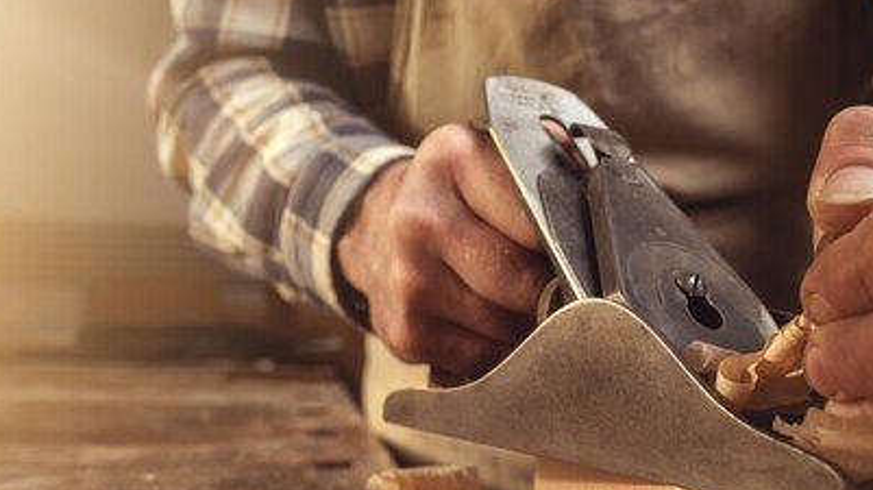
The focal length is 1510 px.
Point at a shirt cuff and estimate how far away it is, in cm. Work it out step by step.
Position in the image: (334, 218)
Edges: (312, 299), (358, 133)
Size in the image = sqrt((358 - 312)^2 + (299 - 133)^2) = 172 px
Real size: about 8.4 cm
Distance = focal length * real size / size in the image = 1510 * 8.4 / 172 = 73.7 cm
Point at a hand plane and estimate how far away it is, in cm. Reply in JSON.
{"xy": [628, 334], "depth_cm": 52.9}
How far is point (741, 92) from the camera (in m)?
0.761
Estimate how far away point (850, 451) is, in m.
0.467
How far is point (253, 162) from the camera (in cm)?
81.0
